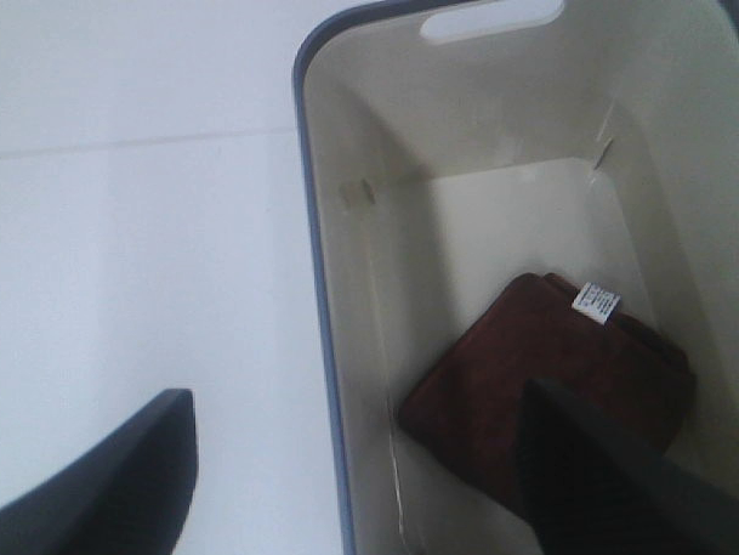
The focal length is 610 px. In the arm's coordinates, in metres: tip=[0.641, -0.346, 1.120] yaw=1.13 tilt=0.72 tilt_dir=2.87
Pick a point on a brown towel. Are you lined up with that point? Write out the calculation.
Brown towel: pixel (460, 412)
Going straight down, the gripper lands at: (409, 471)
Gap right in the picture ~ 0.039 m
Gap up in the picture ~ 0.039 m
Picture right, in the arm's axes = (cos(yaw), sin(yaw)) = (cos(1.13), sin(1.13)) = (0.427, 0.904)
Picture up, in the arm's axes = (-sin(yaw), cos(yaw)) = (-0.904, 0.427)
Move = gap right * picture right + gap up * picture up = 0.039 * (0.427, 0.904) + 0.039 * (-0.904, 0.427) = (-0.019, 0.052) m
Target = tip + move = (0.641, -0.346) + (-0.019, 0.052) = (0.622, -0.294) m
Length of the move = sqrt((-0.019)**2 + 0.052**2) = 0.055 m
Lined up (within 0.02 m)? 0.055 >= 0.02, so no
